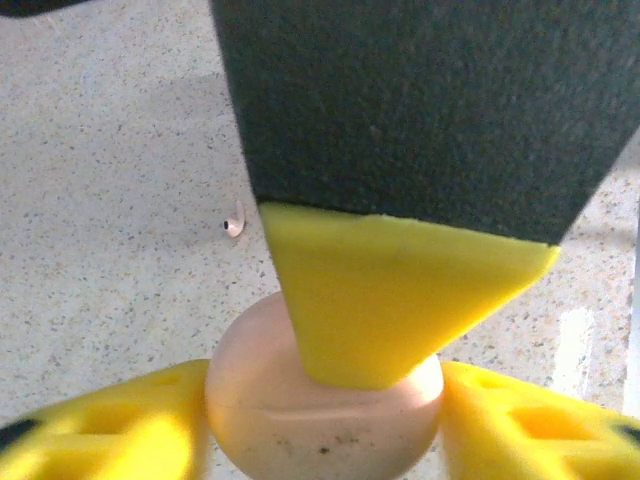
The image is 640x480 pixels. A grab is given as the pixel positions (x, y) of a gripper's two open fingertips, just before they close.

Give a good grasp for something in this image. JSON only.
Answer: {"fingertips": [[205, 225], [267, 230]]}

